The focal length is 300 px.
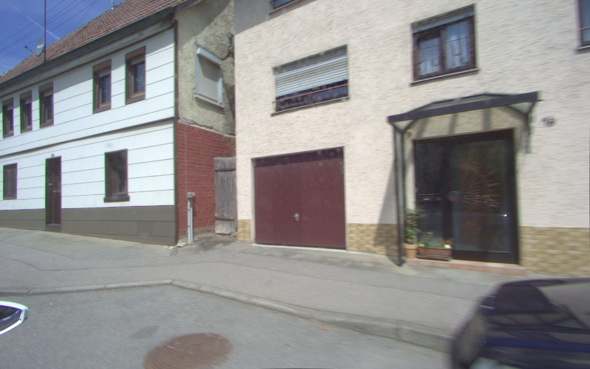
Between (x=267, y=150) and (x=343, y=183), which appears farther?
(x=267, y=150)

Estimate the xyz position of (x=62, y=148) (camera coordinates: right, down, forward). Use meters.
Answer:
(-7.26, -1.26, 9.43)

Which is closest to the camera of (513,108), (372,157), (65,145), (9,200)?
(513,108)

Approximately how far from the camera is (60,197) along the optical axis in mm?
9817

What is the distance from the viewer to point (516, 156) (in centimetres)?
477

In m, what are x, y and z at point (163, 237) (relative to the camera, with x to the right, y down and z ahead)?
(-3.14, 1.08, 7.18)

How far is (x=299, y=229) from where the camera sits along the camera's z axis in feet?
22.5

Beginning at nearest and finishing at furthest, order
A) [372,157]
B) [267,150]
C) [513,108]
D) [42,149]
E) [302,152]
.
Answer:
[513,108]
[372,157]
[302,152]
[267,150]
[42,149]

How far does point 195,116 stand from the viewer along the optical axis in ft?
25.2

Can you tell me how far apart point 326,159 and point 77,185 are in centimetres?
766

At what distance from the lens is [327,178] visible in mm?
6495

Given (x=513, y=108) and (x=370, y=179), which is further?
(x=370, y=179)

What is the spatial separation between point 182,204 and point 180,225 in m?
0.48

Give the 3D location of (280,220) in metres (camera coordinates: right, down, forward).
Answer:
(-0.35, 0.70, 7.12)

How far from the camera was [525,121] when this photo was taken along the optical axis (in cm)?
468

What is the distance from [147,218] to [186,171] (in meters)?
1.51

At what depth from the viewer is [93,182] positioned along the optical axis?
865 cm

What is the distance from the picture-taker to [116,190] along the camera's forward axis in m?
8.47

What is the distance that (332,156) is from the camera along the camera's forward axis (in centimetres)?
647

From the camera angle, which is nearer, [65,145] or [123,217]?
[123,217]

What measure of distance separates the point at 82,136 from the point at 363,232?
8633 mm

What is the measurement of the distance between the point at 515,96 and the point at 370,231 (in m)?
3.08

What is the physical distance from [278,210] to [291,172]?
2.98 ft
